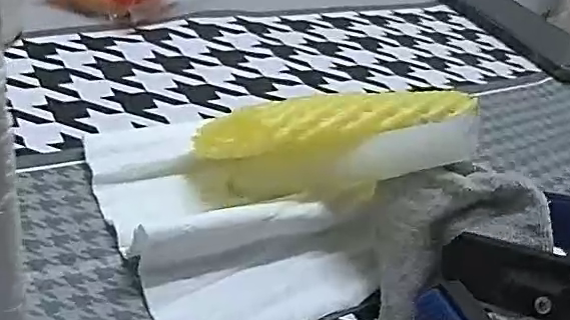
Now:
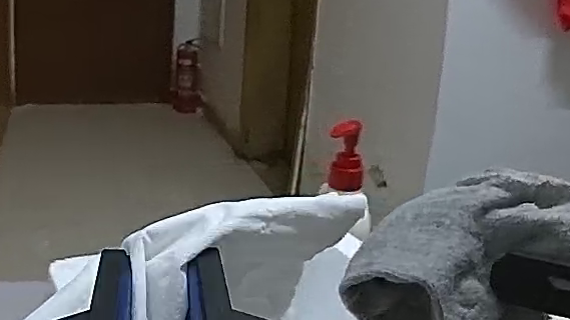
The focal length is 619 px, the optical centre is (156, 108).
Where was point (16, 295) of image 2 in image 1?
out of view
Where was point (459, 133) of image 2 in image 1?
out of view
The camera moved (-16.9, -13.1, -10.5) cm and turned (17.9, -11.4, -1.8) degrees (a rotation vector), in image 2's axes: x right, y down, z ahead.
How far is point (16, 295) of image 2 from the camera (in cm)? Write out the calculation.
In image 1: out of view, so can't triangulate
Depth ≈ 56.3 cm
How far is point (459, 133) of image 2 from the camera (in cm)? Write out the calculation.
In image 1: out of view, so can't triangulate
Depth ≈ 149.9 cm
